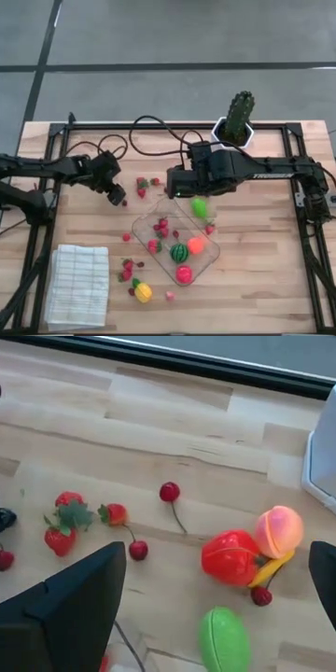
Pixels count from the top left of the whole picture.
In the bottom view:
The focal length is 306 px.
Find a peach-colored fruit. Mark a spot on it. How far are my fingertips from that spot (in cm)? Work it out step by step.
Where the fingertips would meet: at (226, 552), depth ≈ 10.9 cm
Peach-colored fruit: at (278, 531), depth ≈ 32.3 cm
Ahead = object depth − fingertip depth = 32.3 − 10.9 = 21.4 cm
Right of the fingertips ≈ 7.6 cm
Down from the fingertips ≈ 1.4 cm
Distance = √(ahead² + right² + down²) = √(21.4² + 7.6² + 1.4²) = 22.8 cm
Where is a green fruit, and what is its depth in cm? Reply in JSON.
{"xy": [224, 639], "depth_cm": 28.7}
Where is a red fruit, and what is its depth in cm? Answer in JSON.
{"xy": [228, 558], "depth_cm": 30.7}
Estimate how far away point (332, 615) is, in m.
0.094
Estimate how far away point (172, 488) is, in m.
0.362
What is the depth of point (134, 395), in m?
0.428
